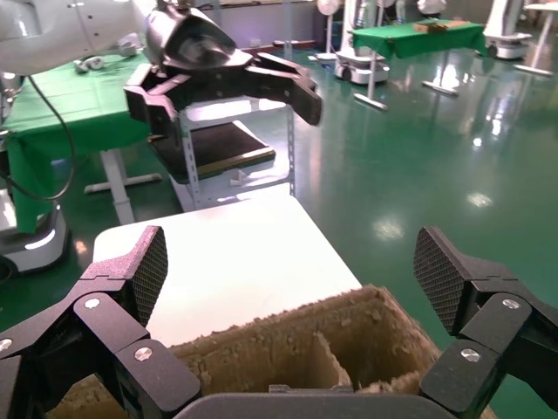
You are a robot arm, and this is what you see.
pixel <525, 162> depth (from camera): 118 inches.
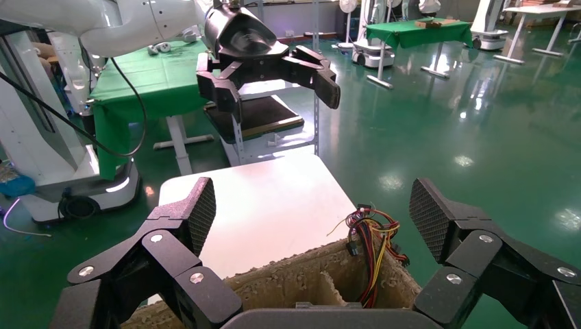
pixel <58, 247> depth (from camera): 70 inches.
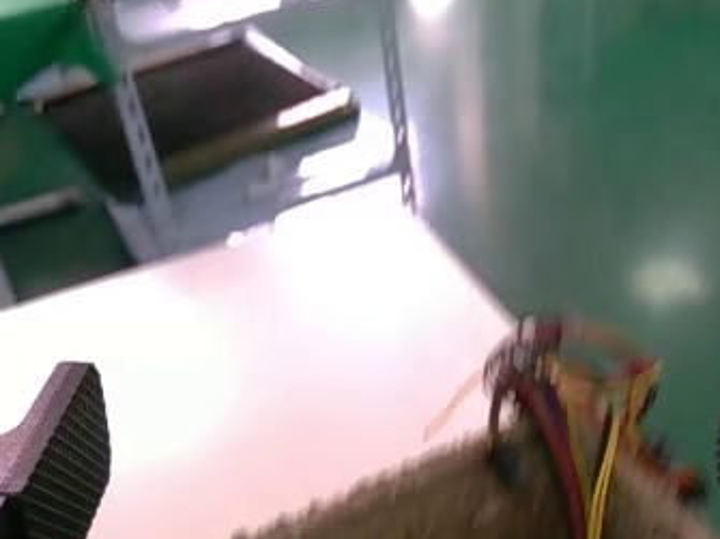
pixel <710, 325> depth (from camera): 80 inches.
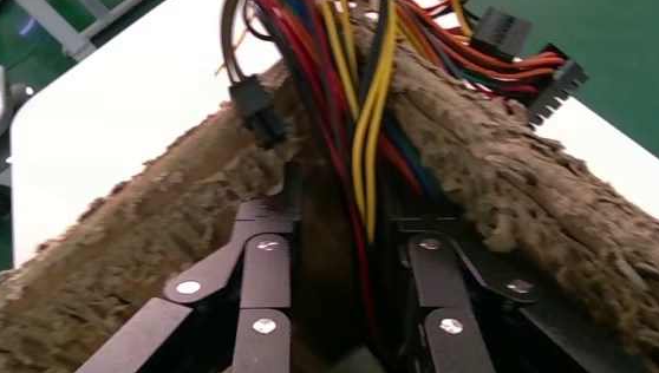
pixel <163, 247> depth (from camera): 6 inches.
